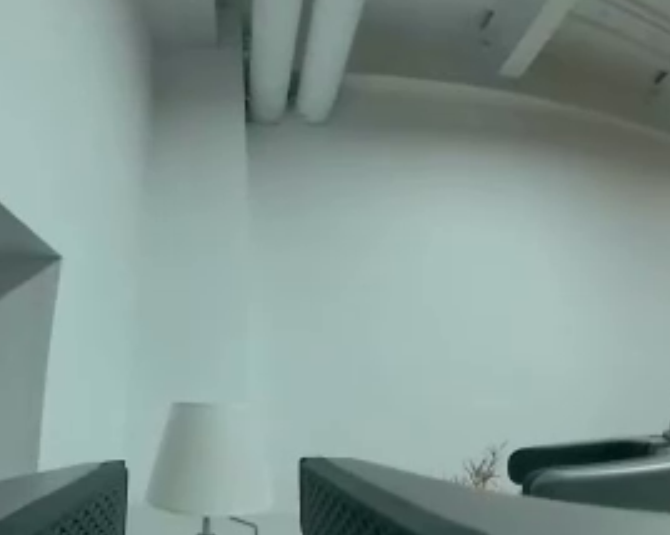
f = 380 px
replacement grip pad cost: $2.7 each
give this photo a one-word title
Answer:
indoors
Estimate, in the real 3D scene, the distance from pixel (378, 156) to the lamp located at (206, 483). Answer in cm. A rough figure will do.
Answer:
153
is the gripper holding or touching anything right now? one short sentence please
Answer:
no, the gripper doesn't seem to be holding or touching anything.
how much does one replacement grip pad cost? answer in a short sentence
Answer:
one replacement grip pad costs $2.7.
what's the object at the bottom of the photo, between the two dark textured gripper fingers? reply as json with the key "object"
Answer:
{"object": "lamp"}
